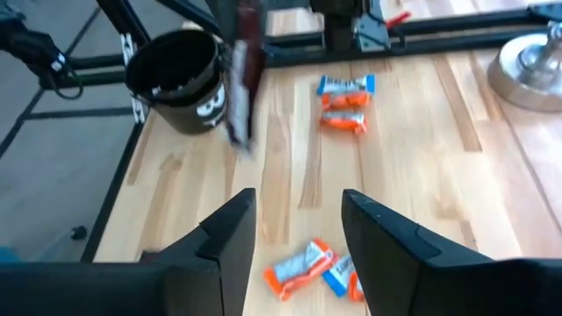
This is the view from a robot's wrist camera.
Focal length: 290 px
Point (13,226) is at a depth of 146.8 cm.
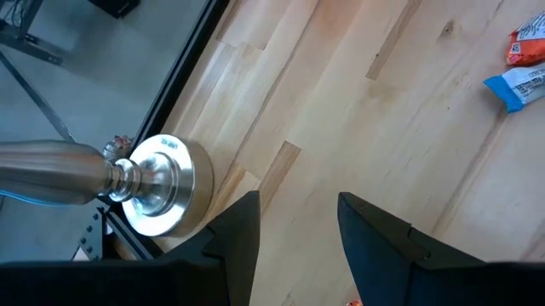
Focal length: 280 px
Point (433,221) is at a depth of 23.0 cm.
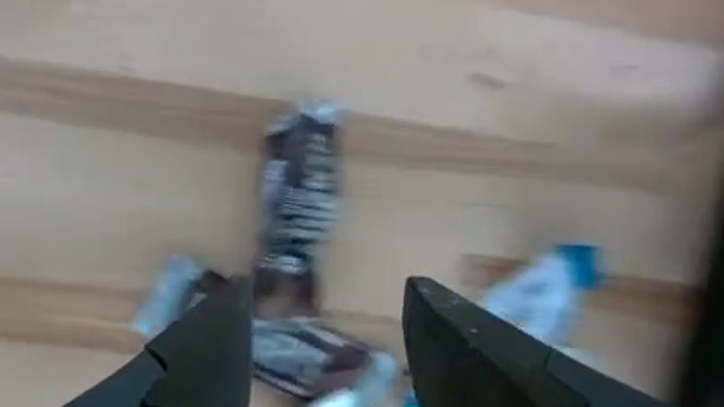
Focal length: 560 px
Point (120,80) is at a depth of 18.1 cm.
